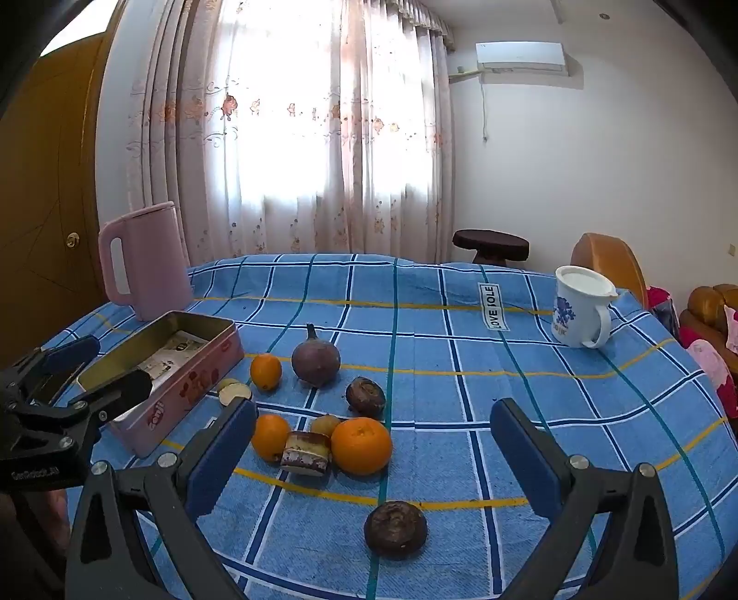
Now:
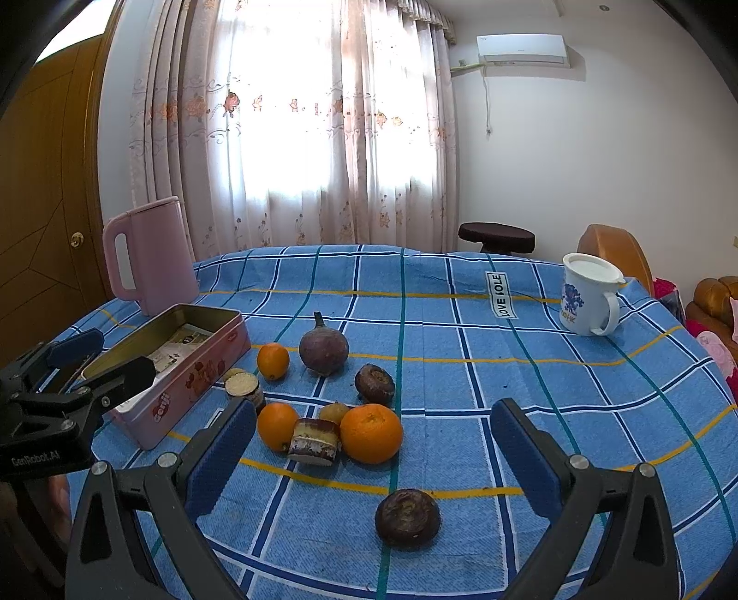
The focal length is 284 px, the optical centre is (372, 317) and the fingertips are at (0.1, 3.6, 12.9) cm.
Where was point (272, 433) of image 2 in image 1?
[264, 444]
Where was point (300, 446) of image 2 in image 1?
[292, 458]
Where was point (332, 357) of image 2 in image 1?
[323, 369]
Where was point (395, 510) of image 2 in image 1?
[384, 521]
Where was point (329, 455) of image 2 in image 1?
[320, 467]
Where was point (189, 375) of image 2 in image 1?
[183, 385]
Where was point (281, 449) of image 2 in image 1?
[273, 460]
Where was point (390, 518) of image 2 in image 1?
[379, 528]
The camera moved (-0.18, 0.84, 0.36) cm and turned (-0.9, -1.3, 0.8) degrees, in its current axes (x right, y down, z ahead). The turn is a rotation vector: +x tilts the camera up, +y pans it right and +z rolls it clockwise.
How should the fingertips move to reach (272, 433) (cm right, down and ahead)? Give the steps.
In image 1: (264, 444)
Lens distortion: too large to triangulate
Estimated depth ≈ 19.2 cm
Right of the camera ≈ -7.5 cm
Down from the camera ≈ 8.7 cm
Offset = (right, down, depth) − fingertips = (-7.5, 8.7, 19.2) − (0.1, 3.6, 12.9) = (-7.6, 5.1, 6.3) cm
If I closed now, would that point be between the fingertips? no
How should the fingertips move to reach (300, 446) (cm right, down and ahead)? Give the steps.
In image 1: (292, 458)
Lens distortion: too large to triangulate
Estimated depth ≈ 17.3 cm
Right of the camera ≈ -4.8 cm
Down from the camera ≈ 8.7 cm
Offset = (right, down, depth) − fingertips = (-4.8, 8.7, 17.3) − (0.1, 3.6, 12.9) = (-4.9, 5.1, 4.4) cm
If I closed now, would that point be between the fingertips? no
